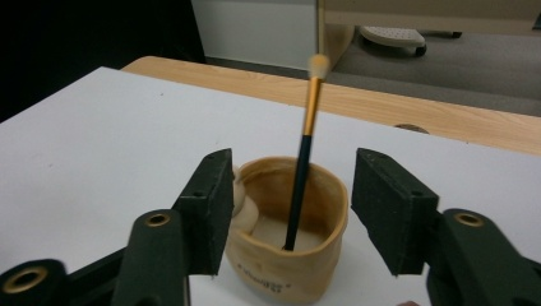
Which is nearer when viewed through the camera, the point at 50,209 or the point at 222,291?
the point at 222,291

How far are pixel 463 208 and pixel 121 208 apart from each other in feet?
1.017

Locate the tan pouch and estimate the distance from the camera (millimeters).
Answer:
(287, 254), 139 millimeters

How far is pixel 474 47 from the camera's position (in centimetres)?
158.0

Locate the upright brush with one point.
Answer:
[300, 172]

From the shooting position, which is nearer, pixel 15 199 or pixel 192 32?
pixel 15 199

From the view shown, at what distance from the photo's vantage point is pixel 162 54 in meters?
1.505

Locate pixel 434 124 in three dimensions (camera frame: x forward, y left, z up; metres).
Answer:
(0.333, -0.198, 0.034)

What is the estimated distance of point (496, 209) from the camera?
0.731 feet

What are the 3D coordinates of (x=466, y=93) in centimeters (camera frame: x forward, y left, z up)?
(129.6, -92.5, 27.8)

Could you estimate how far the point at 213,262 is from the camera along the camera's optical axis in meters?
0.076

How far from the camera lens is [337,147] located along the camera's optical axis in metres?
0.297

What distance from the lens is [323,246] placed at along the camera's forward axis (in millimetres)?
138

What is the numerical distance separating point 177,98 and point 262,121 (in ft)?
0.487

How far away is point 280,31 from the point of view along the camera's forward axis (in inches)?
54.88

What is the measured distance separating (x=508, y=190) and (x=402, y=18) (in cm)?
114.9

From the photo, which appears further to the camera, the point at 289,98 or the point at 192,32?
the point at 192,32

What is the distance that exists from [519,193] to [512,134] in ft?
0.351

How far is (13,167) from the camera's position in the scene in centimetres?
34.2
